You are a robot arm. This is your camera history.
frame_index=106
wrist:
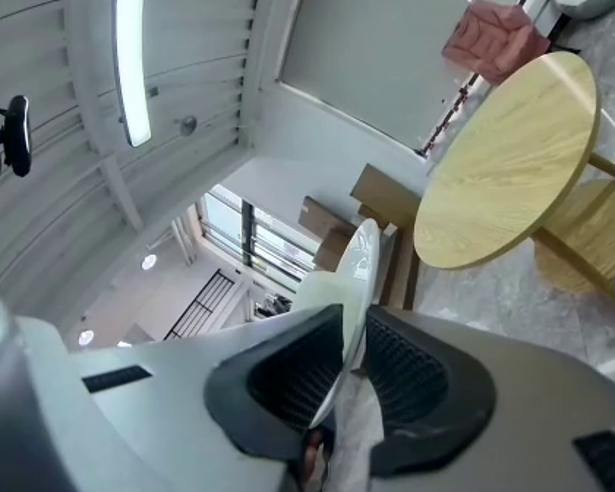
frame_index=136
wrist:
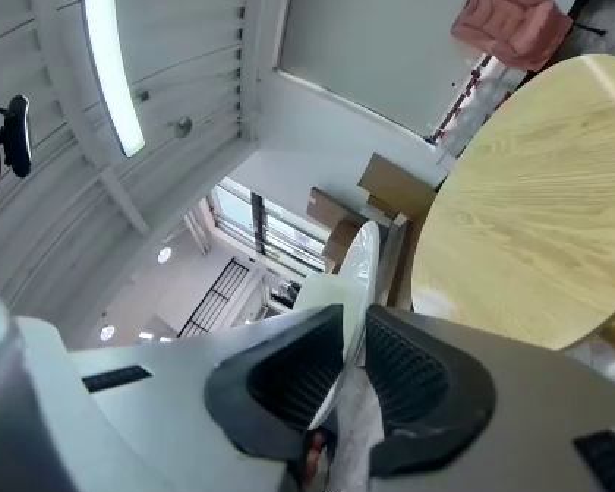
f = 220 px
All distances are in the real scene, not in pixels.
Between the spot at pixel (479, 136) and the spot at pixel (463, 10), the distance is 5.6 ft.
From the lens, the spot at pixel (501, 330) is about 0.6 ft away.
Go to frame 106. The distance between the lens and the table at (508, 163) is 0.9 ft.
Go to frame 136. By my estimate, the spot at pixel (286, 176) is 11.3 ft from the camera.
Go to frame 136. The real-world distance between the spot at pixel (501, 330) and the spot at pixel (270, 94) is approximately 10.1 ft.
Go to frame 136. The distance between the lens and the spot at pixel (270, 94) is 7.9 ft.
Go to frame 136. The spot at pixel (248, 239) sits 23.7 ft from the camera.
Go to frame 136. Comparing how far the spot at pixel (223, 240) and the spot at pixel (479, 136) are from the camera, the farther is the spot at pixel (223, 240).
